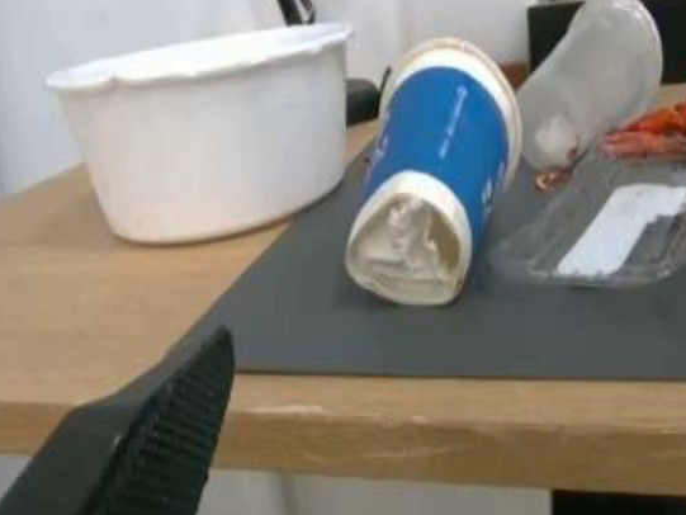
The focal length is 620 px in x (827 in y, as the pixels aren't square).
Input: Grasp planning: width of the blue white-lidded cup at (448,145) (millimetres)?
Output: Maybe 75 millimetres.
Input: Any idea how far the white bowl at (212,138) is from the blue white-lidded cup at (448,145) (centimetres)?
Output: My estimate is 17.9 centimetres.
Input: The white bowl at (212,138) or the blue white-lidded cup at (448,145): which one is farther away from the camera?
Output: The white bowl is farther.
